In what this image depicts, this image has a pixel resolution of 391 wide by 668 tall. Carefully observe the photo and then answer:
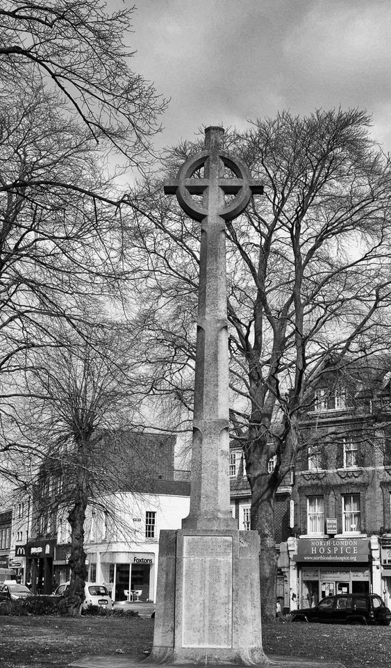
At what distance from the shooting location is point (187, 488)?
69324 mm

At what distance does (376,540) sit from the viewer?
147 feet

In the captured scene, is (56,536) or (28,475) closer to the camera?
(28,475)

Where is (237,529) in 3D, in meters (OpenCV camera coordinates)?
(0.47, 2.18, 9.47)

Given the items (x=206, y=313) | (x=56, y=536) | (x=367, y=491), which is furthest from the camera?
(x=56, y=536)

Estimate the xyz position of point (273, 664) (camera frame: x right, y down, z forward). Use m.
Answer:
(0.81, 3.45, 8.82)

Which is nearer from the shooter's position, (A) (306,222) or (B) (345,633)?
(B) (345,633)

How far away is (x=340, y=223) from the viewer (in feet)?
95.2

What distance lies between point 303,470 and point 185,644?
42.6 meters

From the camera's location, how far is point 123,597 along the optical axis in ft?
196

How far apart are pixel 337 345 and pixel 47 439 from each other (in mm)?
9824

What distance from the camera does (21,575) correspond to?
78.8m

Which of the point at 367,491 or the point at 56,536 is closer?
the point at 367,491

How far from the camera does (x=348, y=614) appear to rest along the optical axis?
35850mm

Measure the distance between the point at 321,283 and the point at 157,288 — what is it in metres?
6.46

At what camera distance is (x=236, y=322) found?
2885 cm

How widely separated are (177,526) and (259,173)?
142 feet

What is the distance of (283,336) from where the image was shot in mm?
29630

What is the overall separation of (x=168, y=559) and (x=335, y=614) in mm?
28903

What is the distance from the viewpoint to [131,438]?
95.1 feet

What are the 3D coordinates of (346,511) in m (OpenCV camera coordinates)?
(8.45, 9.93, 47.59)

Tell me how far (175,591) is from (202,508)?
37.6 inches

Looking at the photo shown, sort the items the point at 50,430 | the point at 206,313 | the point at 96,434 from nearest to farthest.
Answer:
the point at 206,313 → the point at 50,430 → the point at 96,434
